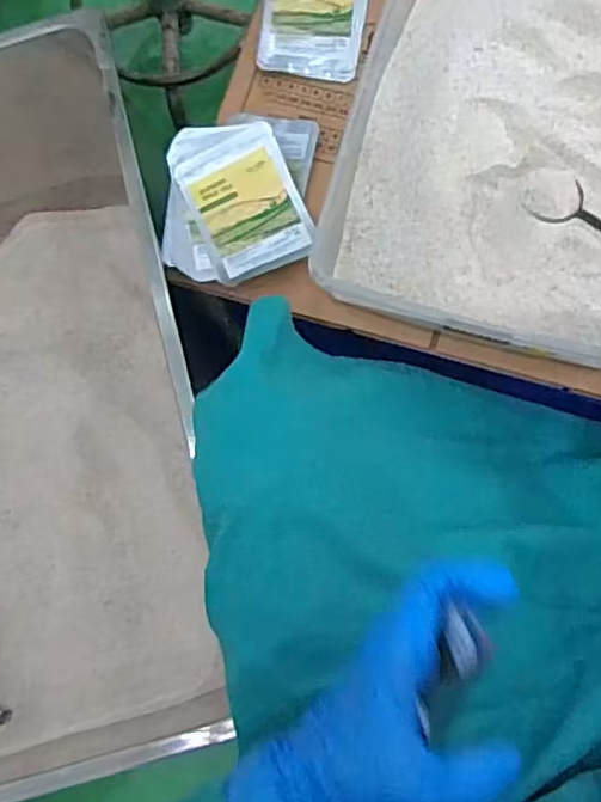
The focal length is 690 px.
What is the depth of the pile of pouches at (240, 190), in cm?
58.3
